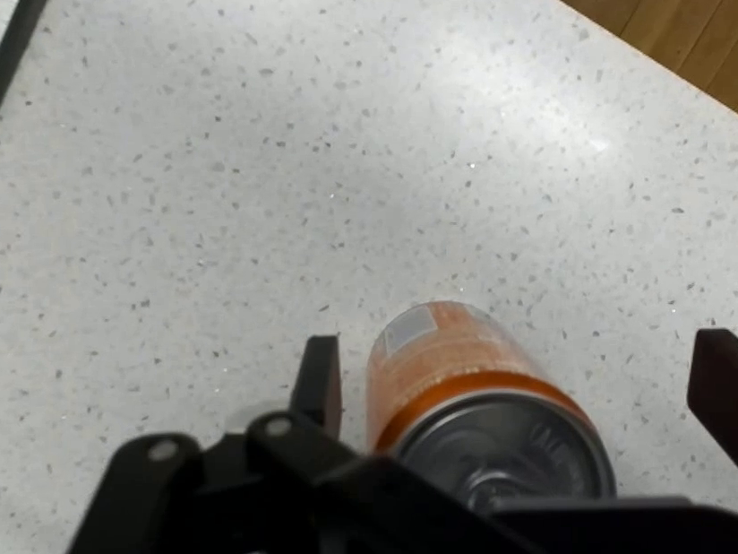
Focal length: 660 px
**the point at 416,392 further from lens than the point at 361,154
(yes/no)**
no

**Which object, the point at 162,46 or the point at 699,512, has more distance to the camera? Use a full sentence.**
Of the two, the point at 162,46 and the point at 699,512, the farther is the point at 162,46.

**In the actual world, the point at 361,154 is how far from the point at 416,392? Use a full sentence.**
Measured point to point, the point at 361,154 and the point at 416,392 are 11.4 centimeters apart.

**What's the camera's distance to the point at 327,109? Use a full sentence.**
From where the picture was taken, the point at 327,109 is about 23.6 centimeters away.

